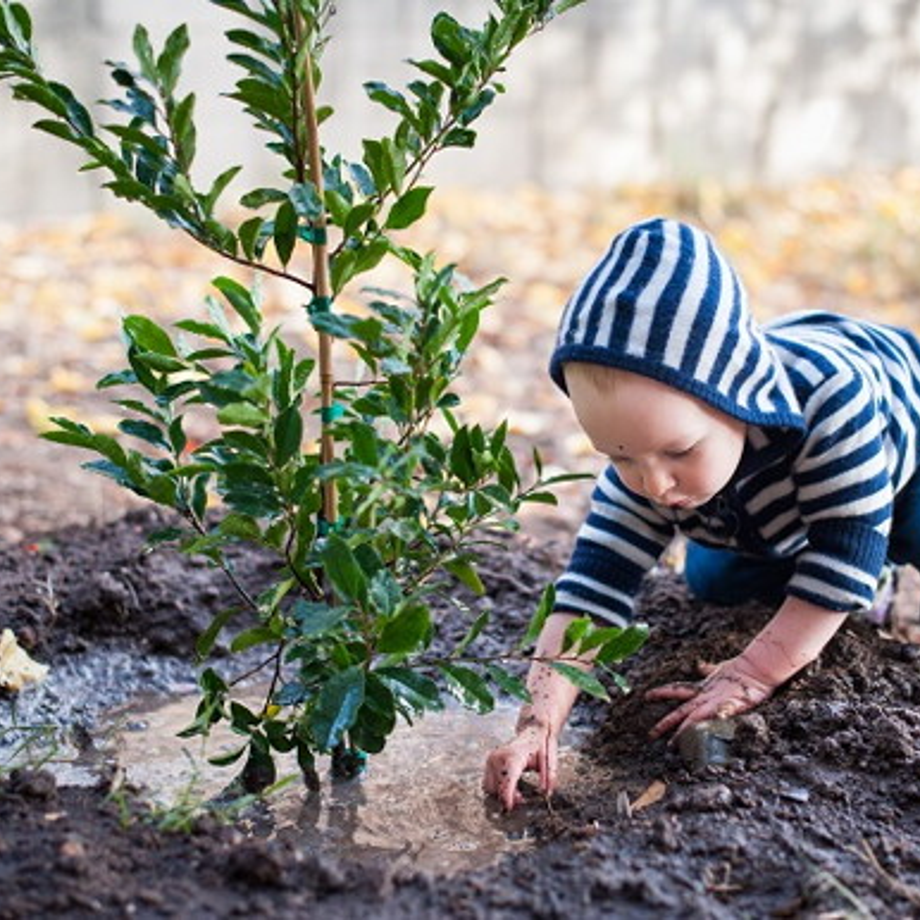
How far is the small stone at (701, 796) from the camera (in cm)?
234.2
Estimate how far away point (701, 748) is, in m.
2.52
